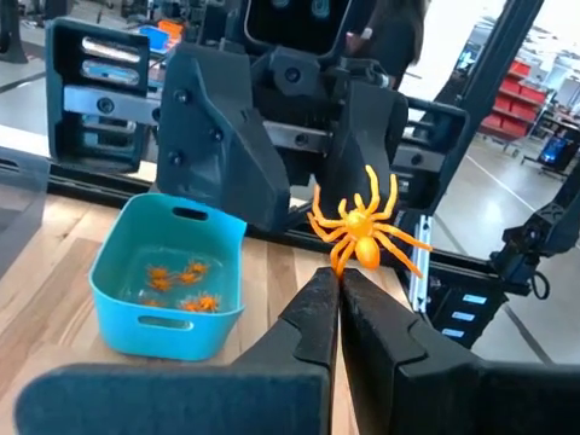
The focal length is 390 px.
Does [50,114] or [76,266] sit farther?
[76,266]

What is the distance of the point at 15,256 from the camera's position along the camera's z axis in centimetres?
44.6

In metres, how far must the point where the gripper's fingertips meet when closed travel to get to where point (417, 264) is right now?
0.541

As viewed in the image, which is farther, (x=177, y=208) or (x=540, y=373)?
(x=177, y=208)

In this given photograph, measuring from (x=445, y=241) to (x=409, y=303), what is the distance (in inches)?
92.94

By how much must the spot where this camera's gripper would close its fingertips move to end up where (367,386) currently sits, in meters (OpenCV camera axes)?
(0.001, 0.013, -0.034)

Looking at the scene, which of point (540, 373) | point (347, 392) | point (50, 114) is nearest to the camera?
point (540, 373)

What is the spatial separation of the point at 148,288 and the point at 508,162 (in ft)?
17.493

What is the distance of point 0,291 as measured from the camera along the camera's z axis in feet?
1.336

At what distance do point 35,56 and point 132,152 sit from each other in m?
4.726

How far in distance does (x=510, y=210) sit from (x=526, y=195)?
508 mm

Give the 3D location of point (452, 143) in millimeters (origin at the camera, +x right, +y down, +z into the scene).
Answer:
(83, -38, 196)

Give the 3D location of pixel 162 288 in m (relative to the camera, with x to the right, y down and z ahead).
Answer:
(-0.151, 0.084, 0.470)

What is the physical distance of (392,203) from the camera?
11.3 centimetres

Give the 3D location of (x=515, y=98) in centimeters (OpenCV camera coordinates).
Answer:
(275.0, -145.2, 465.1)

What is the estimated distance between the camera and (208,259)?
54.0 centimetres

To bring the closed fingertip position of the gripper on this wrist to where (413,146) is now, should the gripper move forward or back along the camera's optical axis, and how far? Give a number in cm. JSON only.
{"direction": "forward", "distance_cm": 8.5}

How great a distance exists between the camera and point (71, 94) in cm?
15.1

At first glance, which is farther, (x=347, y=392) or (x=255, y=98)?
(x=347, y=392)

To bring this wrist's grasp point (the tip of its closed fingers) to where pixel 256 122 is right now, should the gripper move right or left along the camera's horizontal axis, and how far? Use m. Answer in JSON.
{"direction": "left", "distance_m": 0.025}

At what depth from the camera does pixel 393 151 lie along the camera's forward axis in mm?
171

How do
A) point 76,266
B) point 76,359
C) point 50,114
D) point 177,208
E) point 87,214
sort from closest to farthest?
point 50,114 → point 76,359 → point 76,266 → point 177,208 → point 87,214

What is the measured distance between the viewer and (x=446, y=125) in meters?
0.194

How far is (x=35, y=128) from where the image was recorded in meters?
2.637

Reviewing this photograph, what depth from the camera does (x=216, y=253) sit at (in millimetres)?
541

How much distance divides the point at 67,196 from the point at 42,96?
10.418 ft

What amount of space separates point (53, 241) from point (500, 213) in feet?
12.456
